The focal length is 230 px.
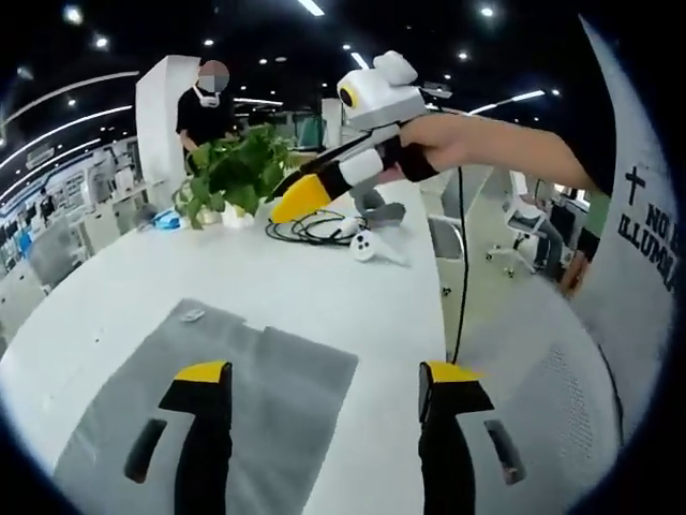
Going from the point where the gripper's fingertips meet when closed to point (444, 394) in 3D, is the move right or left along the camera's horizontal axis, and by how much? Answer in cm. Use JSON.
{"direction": "right", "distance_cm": 4.7}

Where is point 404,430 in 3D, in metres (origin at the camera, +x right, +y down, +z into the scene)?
(0.078, 0.190, 0.194)

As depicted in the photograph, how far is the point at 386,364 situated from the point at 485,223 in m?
3.528

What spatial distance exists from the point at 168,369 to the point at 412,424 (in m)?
0.336

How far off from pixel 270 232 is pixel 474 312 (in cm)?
157.2

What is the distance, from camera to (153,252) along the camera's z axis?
0.534m

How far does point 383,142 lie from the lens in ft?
0.565

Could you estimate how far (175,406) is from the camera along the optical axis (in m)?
0.056

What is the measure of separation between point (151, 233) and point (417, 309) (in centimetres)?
92.3

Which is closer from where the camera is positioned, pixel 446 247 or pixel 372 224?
pixel 372 224

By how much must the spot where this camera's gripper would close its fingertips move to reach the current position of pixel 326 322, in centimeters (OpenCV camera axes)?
(-1.1, 4.4, 22.1)

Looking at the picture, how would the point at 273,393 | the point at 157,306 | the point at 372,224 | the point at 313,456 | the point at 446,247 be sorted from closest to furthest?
the point at 313,456
the point at 273,393
the point at 157,306
the point at 372,224
the point at 446,247

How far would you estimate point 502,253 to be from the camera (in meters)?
2.154

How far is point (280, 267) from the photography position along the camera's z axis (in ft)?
1.558

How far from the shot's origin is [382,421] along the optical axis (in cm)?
20.8

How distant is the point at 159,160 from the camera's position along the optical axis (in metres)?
2.232

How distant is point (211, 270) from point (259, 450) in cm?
39.2

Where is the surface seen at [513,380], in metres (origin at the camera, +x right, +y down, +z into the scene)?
(1.106, 0.736, 0.929)

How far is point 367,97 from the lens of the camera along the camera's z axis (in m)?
0.158

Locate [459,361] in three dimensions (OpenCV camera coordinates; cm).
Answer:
(75.7, 60.9, 114.3)

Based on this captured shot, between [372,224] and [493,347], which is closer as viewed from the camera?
[372,224]

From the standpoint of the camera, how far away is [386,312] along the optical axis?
36.4cm

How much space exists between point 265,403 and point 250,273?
29.0cm

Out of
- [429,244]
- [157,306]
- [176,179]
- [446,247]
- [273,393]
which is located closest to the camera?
[273,393]

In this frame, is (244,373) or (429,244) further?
(429,244)

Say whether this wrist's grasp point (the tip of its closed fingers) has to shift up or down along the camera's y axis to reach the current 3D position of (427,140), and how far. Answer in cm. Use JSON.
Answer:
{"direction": "up", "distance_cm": 16.4}

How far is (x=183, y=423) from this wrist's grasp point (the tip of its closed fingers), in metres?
0.090
